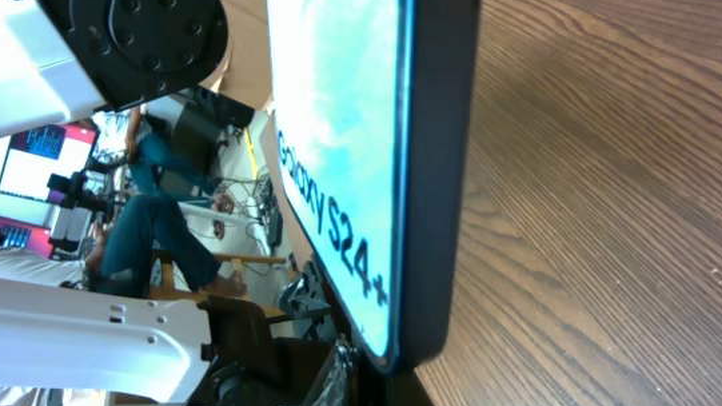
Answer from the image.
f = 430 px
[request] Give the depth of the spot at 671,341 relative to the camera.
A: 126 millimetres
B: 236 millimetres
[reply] B
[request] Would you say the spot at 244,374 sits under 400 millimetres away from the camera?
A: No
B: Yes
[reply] B
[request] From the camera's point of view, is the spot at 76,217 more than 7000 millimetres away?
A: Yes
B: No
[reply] B
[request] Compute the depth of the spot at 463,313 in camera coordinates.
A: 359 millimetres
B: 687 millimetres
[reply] A
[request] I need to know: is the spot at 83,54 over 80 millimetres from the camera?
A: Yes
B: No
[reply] A
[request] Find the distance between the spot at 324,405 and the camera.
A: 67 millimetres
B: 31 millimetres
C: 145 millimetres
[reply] A
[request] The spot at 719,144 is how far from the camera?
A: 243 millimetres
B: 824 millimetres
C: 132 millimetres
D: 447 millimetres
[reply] A
